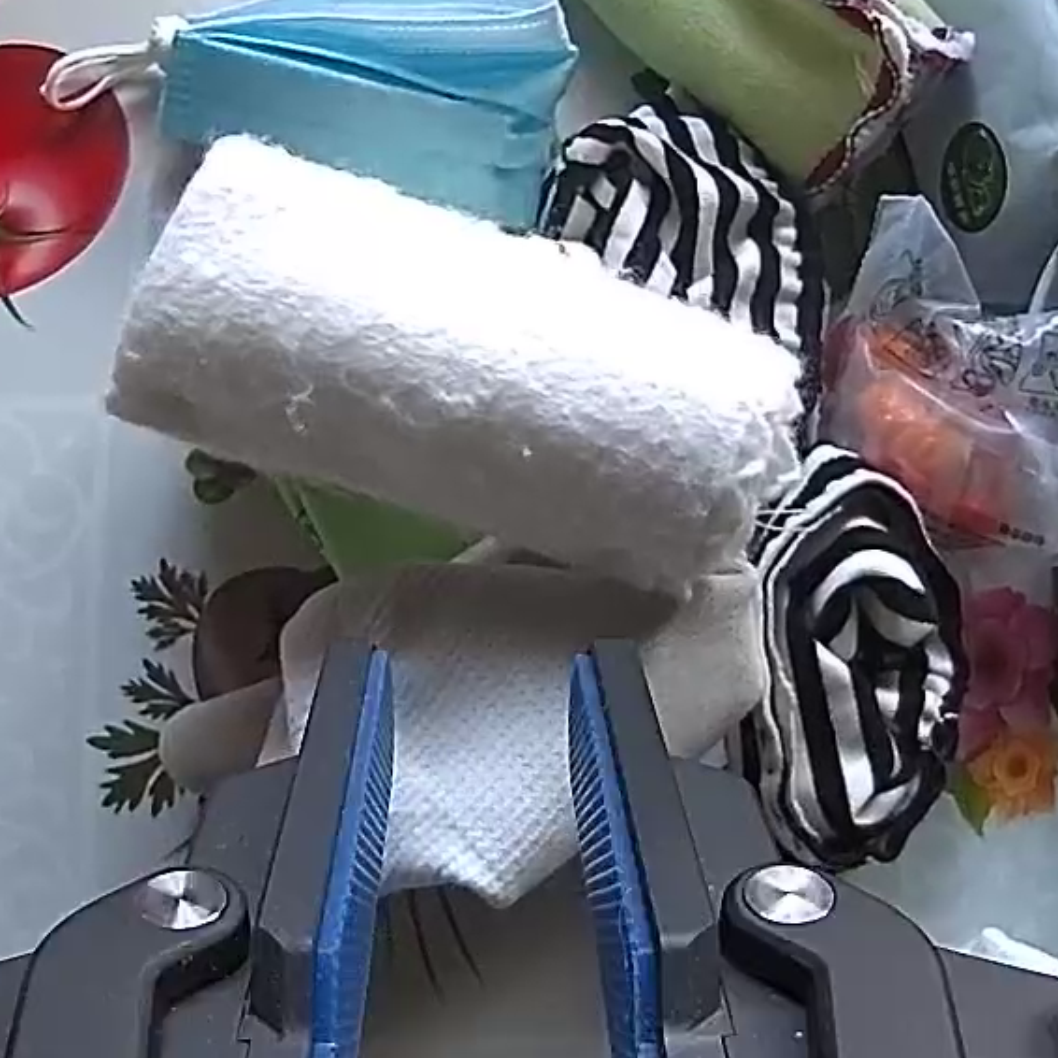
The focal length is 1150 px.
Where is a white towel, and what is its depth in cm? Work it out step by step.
Position in the image: (314, 324)
Opposite edges: (145, 267), (785, 478)
Size in the image = sqrt((785 - 145)^2 + (478 - 267)^2) = 674 px
True size ≈ 10.2 cm
Distance = focal length * true size / size in the image = 1150 * 10.2 / 674 = 17.4 cm
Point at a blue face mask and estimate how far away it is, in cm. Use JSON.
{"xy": [419, 79], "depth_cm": 22.8}
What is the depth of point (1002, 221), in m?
0.222
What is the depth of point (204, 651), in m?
0.218
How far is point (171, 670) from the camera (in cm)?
21.6
